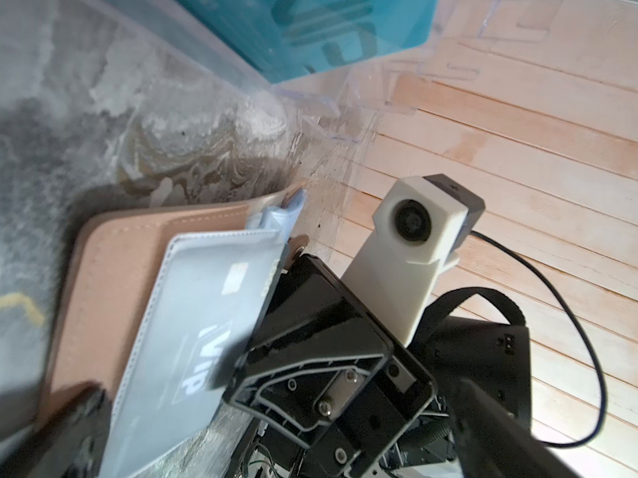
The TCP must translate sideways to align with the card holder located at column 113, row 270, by 0.04 metres to the left.
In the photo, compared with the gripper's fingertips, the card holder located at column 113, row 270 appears higher.
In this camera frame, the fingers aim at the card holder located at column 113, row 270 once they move up.
